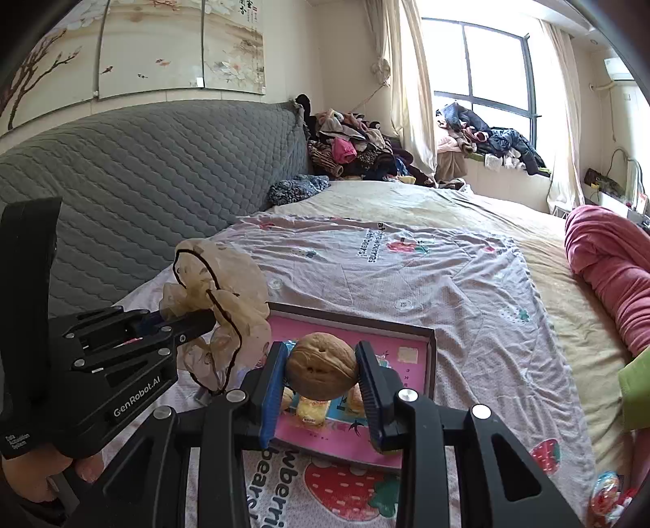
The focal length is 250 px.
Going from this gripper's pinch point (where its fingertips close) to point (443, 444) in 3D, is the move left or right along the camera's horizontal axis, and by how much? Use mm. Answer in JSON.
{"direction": "right", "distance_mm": 31}

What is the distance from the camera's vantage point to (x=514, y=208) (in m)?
1.01

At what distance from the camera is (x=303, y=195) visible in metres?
1.19

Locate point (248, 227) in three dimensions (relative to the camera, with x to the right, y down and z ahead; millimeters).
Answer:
(-258, -200, 834)

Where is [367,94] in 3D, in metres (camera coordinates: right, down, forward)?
(0.444, -1.854, 1.897)

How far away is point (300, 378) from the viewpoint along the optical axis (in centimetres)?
10.5

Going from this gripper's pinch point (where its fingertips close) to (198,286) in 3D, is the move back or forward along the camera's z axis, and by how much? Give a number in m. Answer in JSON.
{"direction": "forward", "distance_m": 0.028}

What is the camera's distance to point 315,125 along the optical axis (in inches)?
66.03

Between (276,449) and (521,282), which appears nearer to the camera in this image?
(276,449)

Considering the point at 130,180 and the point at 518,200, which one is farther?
the point at 518,200

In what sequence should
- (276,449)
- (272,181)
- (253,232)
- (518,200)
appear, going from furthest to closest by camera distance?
1. (518,200)
2. (272,181)
3. (253,232)
4. (276,449)

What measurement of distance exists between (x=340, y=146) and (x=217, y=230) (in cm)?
108.3

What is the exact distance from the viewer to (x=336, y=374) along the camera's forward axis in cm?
10.3

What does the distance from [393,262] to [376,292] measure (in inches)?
5.06

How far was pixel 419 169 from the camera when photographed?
193.2cm

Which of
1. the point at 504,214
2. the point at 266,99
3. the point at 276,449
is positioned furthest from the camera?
the point at 266,99

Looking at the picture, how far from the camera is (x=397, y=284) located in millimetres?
501

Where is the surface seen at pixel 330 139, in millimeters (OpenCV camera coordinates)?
(58, -1044, 1592)

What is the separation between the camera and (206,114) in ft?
2.60

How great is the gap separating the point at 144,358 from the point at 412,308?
0.43 m

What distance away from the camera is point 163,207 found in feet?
2.24

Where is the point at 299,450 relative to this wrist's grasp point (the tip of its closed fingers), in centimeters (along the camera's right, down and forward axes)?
(-2.8, 15.8, 11.5)

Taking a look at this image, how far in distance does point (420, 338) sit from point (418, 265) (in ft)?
0.79

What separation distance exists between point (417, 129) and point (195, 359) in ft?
8.05

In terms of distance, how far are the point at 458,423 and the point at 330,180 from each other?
1.74m

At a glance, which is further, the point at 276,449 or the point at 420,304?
the point at 420,304

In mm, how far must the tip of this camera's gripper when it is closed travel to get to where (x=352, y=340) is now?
280
